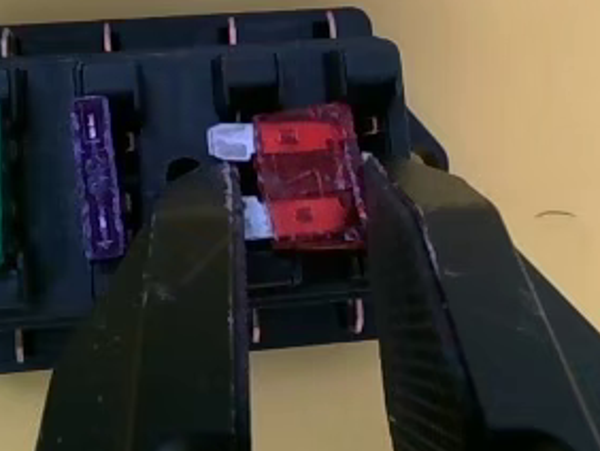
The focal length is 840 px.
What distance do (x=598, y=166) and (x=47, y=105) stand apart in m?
0.090

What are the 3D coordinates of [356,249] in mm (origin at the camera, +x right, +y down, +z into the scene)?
(7, 3, 116)

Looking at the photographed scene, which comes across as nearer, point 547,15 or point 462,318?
point 462,318

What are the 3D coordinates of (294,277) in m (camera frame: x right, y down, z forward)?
(-0.001, 0.007, 0.116)

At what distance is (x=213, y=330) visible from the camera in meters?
0.066

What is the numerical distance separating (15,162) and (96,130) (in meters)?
0.012

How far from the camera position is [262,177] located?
10.7 cm

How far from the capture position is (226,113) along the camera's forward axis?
112 millimetres

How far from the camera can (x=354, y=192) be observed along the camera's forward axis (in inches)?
4.19

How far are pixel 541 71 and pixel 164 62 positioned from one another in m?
0.066

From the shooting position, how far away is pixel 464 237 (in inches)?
3.01

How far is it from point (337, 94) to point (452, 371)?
0.197 feet

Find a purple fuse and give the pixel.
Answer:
(96, 173)

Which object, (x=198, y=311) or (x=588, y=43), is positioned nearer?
(x=198, y=311)

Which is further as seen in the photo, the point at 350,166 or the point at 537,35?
the point at 537,35

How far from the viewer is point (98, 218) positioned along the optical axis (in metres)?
0.105

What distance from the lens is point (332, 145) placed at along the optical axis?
0.108 metres

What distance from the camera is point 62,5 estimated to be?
12.6cm
